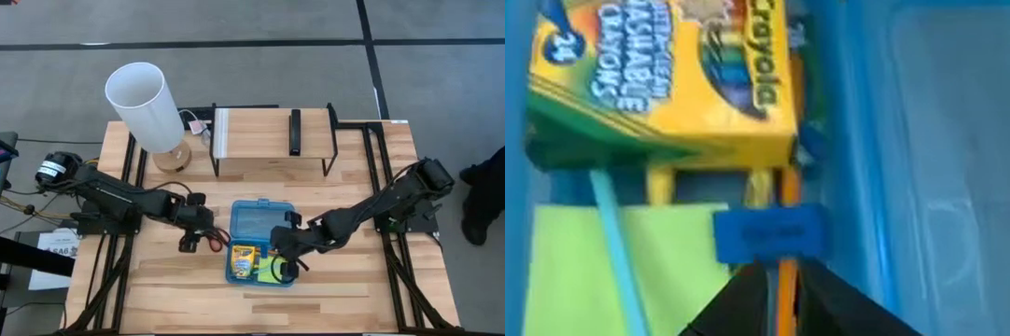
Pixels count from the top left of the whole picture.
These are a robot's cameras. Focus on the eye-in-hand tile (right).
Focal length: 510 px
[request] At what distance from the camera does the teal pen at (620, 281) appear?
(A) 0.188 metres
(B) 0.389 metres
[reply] (A)
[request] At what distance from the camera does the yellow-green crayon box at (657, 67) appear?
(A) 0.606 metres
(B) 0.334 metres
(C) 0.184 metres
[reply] (C)
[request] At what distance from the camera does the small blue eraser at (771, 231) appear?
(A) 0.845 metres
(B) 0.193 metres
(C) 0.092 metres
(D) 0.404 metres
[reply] (B)
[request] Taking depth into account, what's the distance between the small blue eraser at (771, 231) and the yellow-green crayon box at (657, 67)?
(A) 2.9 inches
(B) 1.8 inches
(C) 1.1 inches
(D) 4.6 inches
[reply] (A)
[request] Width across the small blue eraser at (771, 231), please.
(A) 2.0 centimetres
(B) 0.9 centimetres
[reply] (A)
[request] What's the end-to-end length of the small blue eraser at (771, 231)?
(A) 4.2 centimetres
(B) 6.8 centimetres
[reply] (A)
